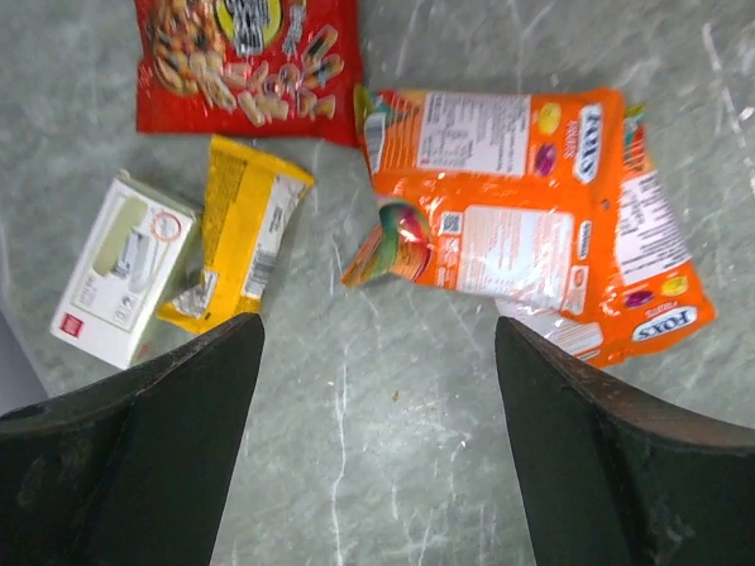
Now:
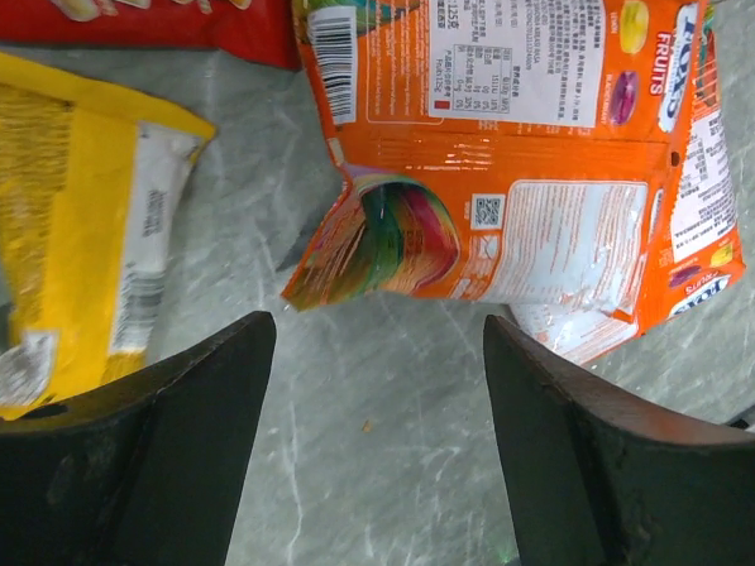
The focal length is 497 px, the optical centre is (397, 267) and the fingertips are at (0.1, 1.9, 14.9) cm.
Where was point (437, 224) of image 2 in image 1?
[417, 227]
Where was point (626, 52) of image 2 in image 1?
[544, 132]
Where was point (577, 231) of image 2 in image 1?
[517, 242]
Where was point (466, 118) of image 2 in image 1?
[438, 168]
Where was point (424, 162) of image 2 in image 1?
[414, 193]
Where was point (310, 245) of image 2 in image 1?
[360, 250]
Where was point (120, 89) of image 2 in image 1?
[271, 157]
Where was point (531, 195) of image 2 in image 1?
[481, 215]
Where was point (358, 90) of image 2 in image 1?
[382, 155]
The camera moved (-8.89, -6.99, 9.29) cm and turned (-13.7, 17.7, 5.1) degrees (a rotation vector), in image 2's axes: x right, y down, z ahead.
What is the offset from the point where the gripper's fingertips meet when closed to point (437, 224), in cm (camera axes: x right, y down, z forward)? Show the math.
In image 1: (417, 227)
Lens distortion: small
Without the rotation = (417, 227) rotated by (13.7, -17.7, -5.1) degrees = (247, 103)
Shift in x = 247 − 437 = -190 px
Pixels from centre = 247 − 397 = -150 px
Depth = (focal length × move right − pixels from centre × move ahead) ÷ shift = (497 × (-8.89) − (-150) × 9.29) ÷ (-190) = (-4418.33 − (-1393.5)) ÷ (-190) = -3024.83 ÷ (-190) = 15.9 cm
Right of the camera = (x − centre x) × depth ÷ focal length = (437 − 397) × 15.9 ÷ 497 = 1.3 cm
Down from the camera = (y − centre y) × depth ÷ focal length = (224 − 267) × 15.9 ÷ 497 = -1.4 cm
From the fingertips = (right, down, depth) − fingertips = (1.3, -1.4, 15.9) − (0.1, 1.9, 14.9) = (1.2, -3.3, 1.0) cm
Would closing now pinch that exact spot? no
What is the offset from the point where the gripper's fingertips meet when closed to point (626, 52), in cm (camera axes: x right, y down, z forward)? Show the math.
In image 1: (544, 132)
Lens distortion: small
Without the rotation = (544, 132) rotated by (13.7, -17.7, -5.1) degrees = (374, -6)
Shift in x = 374 − 626 = -252 px
Pixels from centre = 374 − 397 = -23 px
Depth = (focal length × move right − pixels from centre × move ahead) ÷ shift = (497 × (-8.89) − (-23) × 9.29) ÷ (-252) = (-4418.33 − (-213.67)) ÷ (-252) = -4204.66 ÷ (-252) = 16.7 cm
Right of the camera = (x − centre x) × depth ÷ focal length = (626 − 397) × 16.7 ÷ 497 = 7.7 cm
Down from the camera = (y − centre y) × depth ÷ focal length = (52 − 267) × 16.7 ÷ 497 = -7.2 cm
From the fingertips = (right, down, depth) − fingertips = (7.7, -7.2, 16.7) − (0.1, 1.9, 14.9) = (7.6, -9.1, 1.8) cm
Would closing now pinch that exact spot? no
